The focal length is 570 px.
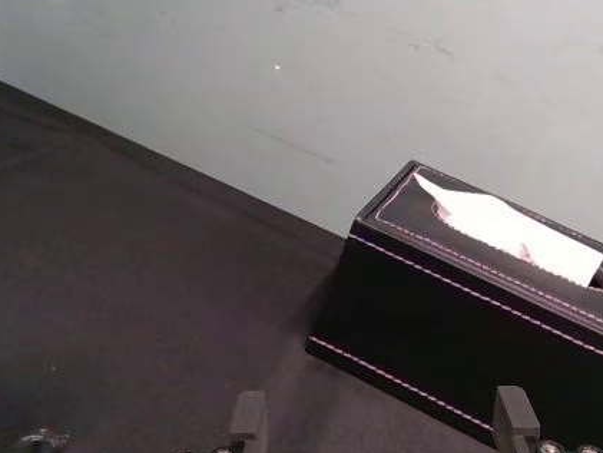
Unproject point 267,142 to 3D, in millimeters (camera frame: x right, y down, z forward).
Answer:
(-45, -112, 760)

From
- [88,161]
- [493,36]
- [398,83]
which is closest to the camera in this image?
[88,161]

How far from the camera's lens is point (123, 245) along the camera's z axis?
1.250 ft

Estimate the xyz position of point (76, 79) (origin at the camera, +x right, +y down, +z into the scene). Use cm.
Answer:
(-32.8, -21.5, 85.1)

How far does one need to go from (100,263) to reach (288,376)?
0.138 meters

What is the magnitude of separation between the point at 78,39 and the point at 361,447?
0.743m

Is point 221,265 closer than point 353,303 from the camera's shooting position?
No

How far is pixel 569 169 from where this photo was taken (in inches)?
24.28

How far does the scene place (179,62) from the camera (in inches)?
30.35

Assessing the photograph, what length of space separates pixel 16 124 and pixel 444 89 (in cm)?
43.8

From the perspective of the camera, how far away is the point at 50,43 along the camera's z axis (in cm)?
84.6

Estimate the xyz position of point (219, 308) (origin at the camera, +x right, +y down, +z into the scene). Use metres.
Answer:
(-0.049, 0.051, 0.352)

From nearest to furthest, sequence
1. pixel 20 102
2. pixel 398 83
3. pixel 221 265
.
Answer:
pixel 221 265 < pixel 20 102 < pixel 398 83

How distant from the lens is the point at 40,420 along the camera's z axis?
0.255 m

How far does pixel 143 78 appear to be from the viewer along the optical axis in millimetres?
802

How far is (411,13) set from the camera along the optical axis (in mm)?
628

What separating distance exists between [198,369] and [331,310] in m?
0.079

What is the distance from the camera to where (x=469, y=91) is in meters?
0.631

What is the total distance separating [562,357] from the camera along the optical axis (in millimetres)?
274

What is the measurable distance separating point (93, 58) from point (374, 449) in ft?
2.374

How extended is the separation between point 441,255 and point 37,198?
28.0 centimetres

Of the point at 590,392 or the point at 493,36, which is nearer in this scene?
the point at 590,392

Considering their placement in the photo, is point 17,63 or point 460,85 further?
point 17,63
